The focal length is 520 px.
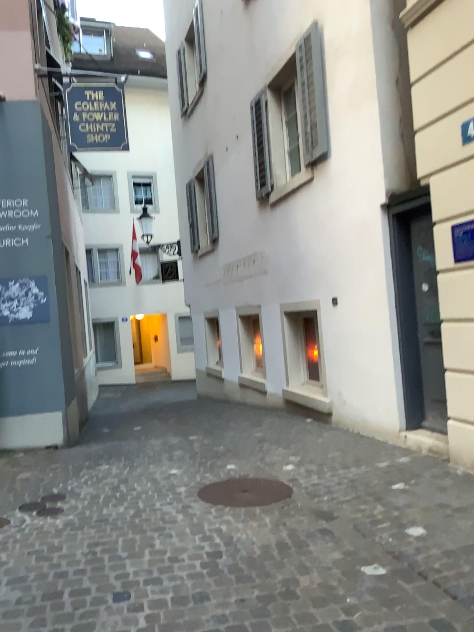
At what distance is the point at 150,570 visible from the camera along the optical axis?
2.59 metres

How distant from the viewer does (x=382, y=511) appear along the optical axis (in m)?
3.21

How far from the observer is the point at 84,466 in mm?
4605

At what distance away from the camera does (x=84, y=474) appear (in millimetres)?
4352

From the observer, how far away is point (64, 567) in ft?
8.64

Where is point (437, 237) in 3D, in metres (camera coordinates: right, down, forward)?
(1.54, -0.55, 4.01)

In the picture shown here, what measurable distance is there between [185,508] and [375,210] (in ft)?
10.1

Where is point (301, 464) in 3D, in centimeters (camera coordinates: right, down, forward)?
(55, 132, 444)

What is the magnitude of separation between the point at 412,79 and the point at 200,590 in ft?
12.9

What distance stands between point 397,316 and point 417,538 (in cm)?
230

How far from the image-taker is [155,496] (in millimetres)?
3715

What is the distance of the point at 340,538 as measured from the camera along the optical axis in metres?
2.90

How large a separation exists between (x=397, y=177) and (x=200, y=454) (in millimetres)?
3092

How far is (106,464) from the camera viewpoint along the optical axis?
15.3ft

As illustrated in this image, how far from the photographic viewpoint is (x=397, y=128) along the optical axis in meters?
4.41

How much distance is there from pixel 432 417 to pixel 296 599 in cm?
272

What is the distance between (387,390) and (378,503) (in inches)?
65.0

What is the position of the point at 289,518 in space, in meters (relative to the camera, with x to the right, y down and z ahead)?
(0.33, 1.29, 3.22)
